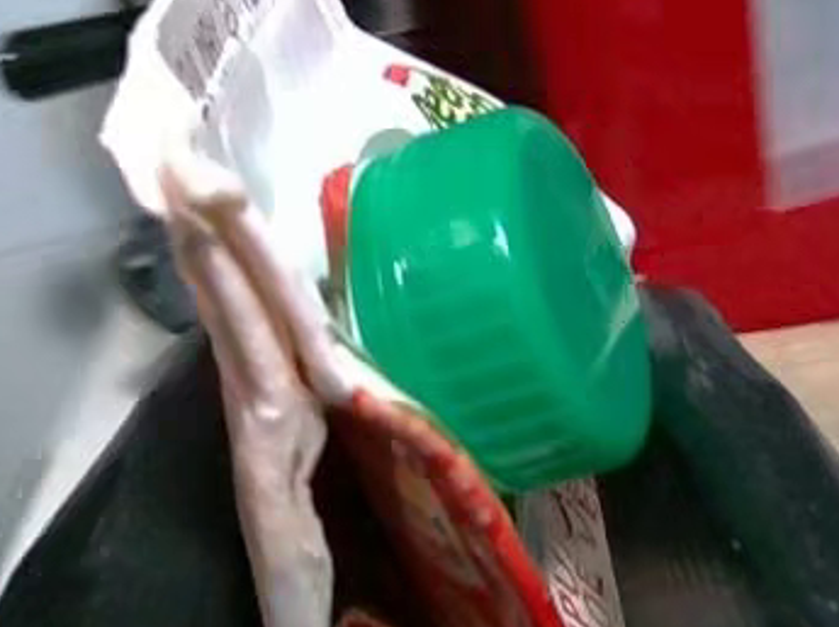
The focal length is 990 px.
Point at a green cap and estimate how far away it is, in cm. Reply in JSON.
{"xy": [490, 283], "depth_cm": 6.4}
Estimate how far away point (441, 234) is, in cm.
6.6
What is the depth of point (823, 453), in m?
0.065
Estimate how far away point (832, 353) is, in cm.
32.1
